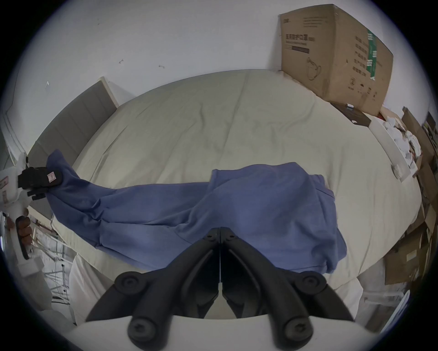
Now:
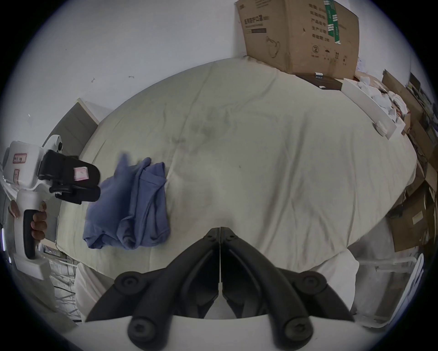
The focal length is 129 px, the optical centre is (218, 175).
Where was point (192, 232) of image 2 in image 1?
hidden
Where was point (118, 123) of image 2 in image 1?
[143, 111]
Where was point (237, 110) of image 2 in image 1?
[283, 131]
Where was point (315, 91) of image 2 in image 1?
[348, 125]
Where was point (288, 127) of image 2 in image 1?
[329, 160]
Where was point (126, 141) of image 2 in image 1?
[153, 134]
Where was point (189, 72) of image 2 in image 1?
[223, 75]
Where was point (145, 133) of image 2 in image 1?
[178, 130]
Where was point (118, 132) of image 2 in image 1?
[143, 121]
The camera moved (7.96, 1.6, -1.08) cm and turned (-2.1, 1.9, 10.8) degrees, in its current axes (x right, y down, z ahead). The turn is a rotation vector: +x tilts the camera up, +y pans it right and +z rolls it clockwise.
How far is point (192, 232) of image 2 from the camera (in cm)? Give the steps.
Same point in image 1: hidden, so can't triangulate
Estimated depth ≈ 17.6 cm
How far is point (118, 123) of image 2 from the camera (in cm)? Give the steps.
Same point in image 1: (143, 111)
Lens distortion: too large to triangulate
Estimated depth ≈ 52.0 cm
